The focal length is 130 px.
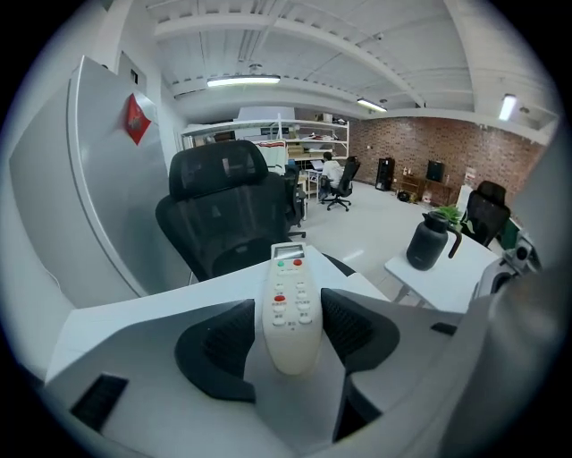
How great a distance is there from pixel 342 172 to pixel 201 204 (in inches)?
108.71

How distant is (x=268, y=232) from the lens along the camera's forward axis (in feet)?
1.918

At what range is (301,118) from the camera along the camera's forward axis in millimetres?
3382

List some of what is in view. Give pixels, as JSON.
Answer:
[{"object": "remote control", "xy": [291, 314]}]

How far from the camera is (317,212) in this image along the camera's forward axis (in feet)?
8.920

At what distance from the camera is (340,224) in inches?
89.23

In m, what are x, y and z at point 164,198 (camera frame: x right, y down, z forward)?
(-0.425, -0.097, 0.366)

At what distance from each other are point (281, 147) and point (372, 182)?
4.979m

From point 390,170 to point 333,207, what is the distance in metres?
2.897

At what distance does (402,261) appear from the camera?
0.454 metres

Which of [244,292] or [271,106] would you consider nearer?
[244,292]

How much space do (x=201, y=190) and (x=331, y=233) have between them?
1.927m

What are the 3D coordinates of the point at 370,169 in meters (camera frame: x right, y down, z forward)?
(3.138, -2.158, 4.443)

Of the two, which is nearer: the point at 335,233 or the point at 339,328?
the point at 339,328

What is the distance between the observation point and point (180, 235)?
40.6 cm

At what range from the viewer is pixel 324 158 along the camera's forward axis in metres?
3.030

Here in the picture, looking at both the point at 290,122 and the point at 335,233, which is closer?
the point at 335,233

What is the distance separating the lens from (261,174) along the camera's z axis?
503 millimetres
